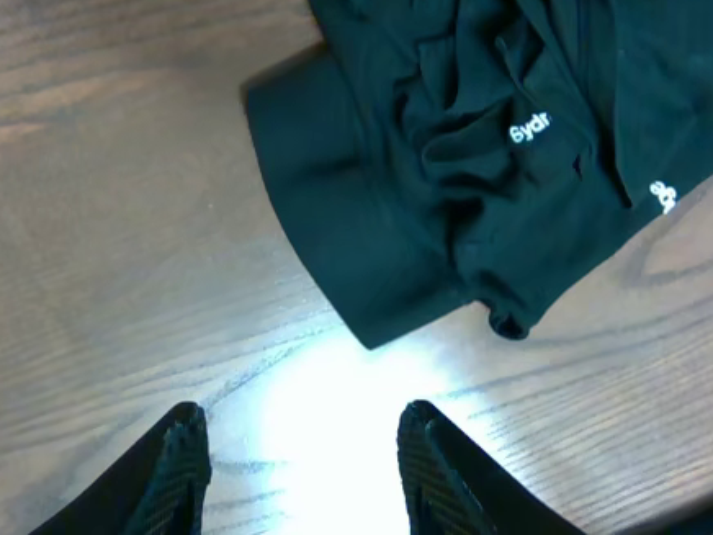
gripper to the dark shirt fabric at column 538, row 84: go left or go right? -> Hmm, right.
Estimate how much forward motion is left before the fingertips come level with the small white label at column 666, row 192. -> 23.7 cm ahead.
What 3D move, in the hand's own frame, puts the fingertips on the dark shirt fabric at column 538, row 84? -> It's 13.0 cm to the right, 2.1 cm up and 23.2 cm forward.
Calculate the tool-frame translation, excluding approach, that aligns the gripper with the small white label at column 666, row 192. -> Aligning the claw with the small white label at column 666, row 192 in the gripper's frame takes 22.4 cm to the right and 4.5 cm down.
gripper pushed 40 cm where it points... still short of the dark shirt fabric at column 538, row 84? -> Nope
